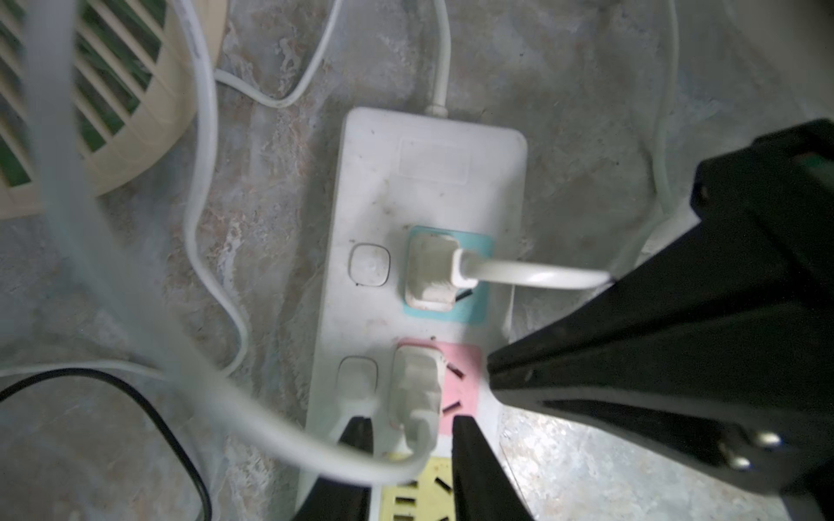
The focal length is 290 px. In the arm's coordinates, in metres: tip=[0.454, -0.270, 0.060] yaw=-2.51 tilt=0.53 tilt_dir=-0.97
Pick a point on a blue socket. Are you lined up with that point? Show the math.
Blue socket: pixel (480, 304)
Where the gripper would land: (412, 428)
Offset right in the picture ≈ 0.028 m
Offset up in the picture ≈ 0.037 m
Picture right, in the arm's axes = (cos(yaw), sin(yaw)) = (cos(-2.51), sin(-2.51)) = (-0.807, -0.590)
Picture up, in the arm's axes = (-sin(yaw), cos(yaw)) = (0.590, -0.807)
Move = offset right × picture right + offset up × picture up = 0.028 × (-0.807, -0.590) + 0.037 × (0.590, -0.807) = (-0.001, -0.046) m
Target = tip + move = (0.454, -0.270) + (-0.001, -0.046) = (0.453, -0.316) m
Length of the move = √((-0.001)² + (-0.046)²) = 0.046 m
Lined up (within 0.02 m)? 0.046 ≥ 0.02, so no
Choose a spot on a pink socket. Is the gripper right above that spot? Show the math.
Pink socket: pixel (464, 387)
Where the gripper would land: (412, 428)
Offset right in the picture ≈ 0.021 m
Offset up in the picture ≈ 0.006 m
Picture right, in the arm's axes = (cos(yaw), sin(yaw)) = (cos(-2.51), sin(-2.51)) = (-0.807, -0.590)
Picture up, in the arm's axes = (-sin(yaw), cos(yaw)) = (0.590, -0.807)
Move = offset right × picture right + offset up × picture up = 0.021 × (-0.807, -0.590) + 0.006 × (0.590, -0.807) = (-0.013, -0.017) m
Target = tip + move = (0.454, -0.270) + (-0.013, -0.017) = (0.441, -0.287) m
Length of the move = √((-0.013)² + (-0.017)²) = 0.021 m
Lined up (within 0.02 m)? 0.021 ≥ 0.02, so no
